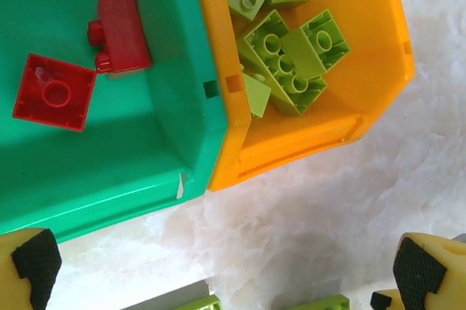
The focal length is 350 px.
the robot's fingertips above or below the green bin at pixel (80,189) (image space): below
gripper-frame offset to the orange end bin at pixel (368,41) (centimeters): right 8.6 / up 2.5 / forward 13.8
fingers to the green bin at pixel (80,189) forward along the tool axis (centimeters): 6.6
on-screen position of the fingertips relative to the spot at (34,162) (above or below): below
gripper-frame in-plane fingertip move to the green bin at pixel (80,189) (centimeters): left 7.0 / down 3.1
